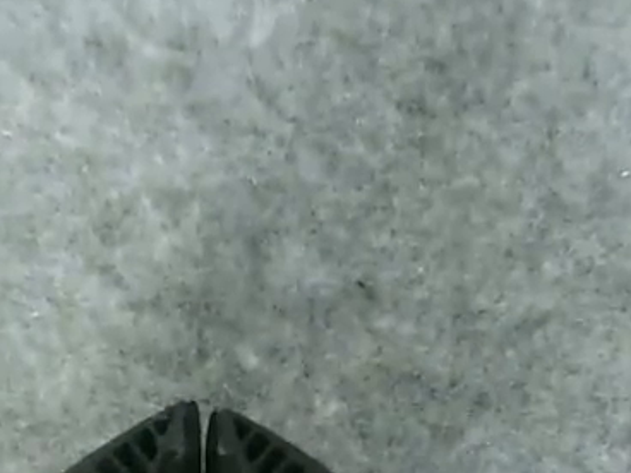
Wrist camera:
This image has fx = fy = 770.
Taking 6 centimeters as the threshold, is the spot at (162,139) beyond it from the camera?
yes
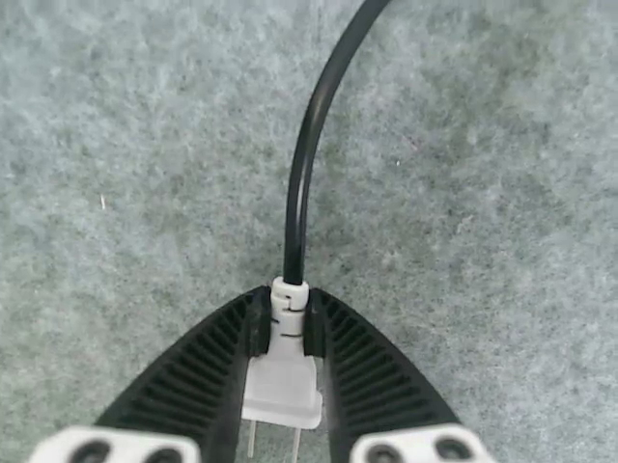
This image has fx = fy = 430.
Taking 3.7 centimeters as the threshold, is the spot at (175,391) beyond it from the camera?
yes
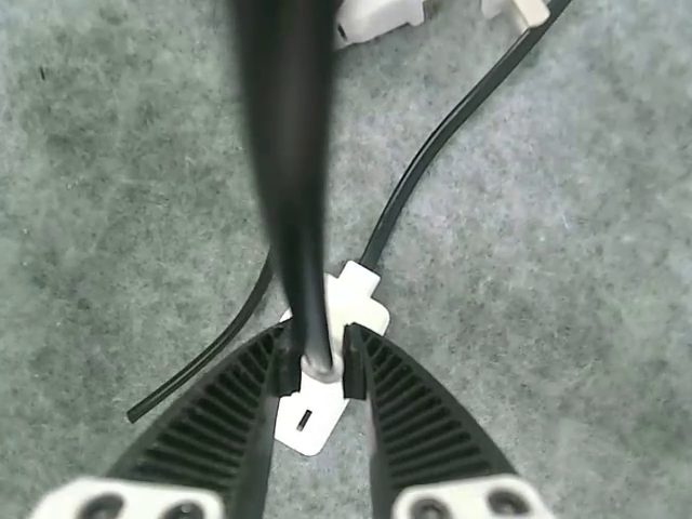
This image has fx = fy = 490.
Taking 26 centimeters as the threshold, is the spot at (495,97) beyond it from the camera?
no
